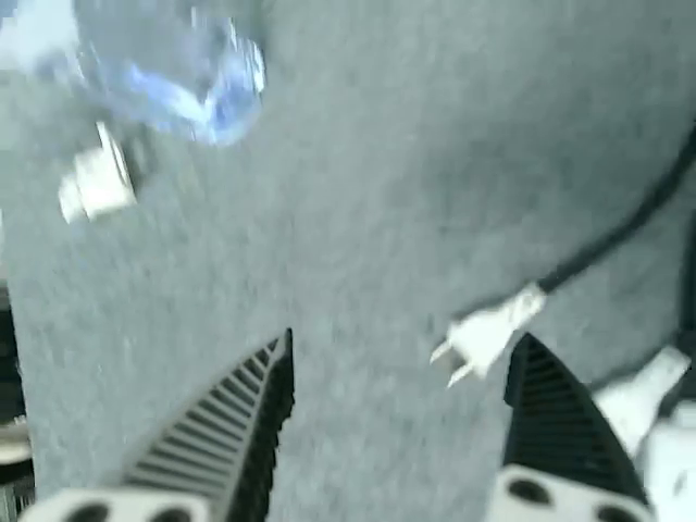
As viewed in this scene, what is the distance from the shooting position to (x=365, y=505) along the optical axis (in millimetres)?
239

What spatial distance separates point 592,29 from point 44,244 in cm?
34.2

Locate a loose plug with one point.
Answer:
(489, 332)

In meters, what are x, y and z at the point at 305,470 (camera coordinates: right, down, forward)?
(-0.021, 0.107, 0.253)

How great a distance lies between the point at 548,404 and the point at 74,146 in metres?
0.33

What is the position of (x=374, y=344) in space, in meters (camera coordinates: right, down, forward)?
(0.014, 0.039, 0.237)

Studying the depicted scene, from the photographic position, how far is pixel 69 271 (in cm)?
32.5

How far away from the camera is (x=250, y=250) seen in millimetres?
265

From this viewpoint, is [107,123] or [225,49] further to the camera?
[107,123]

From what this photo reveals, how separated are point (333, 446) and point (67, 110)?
273mm

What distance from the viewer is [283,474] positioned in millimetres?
258

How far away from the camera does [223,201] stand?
273 mm

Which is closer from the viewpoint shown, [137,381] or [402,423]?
[402,423]

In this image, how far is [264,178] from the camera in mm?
260

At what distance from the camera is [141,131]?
29.9cm

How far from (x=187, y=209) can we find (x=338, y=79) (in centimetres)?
11.5

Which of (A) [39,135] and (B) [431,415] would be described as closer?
(B) [431,415]

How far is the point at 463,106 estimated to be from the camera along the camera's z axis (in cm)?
21.2
